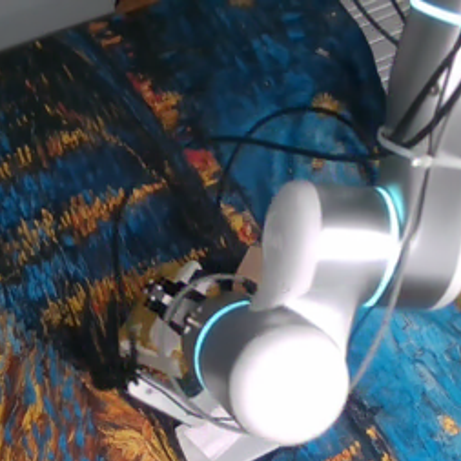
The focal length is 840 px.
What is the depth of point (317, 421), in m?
0.601
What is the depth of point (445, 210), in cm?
64.8
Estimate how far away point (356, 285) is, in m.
0.642
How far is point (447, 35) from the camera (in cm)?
58.2
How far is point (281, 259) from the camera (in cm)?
64.0
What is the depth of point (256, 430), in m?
0.603
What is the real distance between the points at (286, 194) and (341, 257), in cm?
6.5
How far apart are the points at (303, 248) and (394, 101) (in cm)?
13.1
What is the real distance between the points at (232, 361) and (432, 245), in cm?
18.2
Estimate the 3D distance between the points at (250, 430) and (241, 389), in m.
0.031
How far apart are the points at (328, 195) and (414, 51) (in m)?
0.121
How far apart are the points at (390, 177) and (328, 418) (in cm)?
20.8
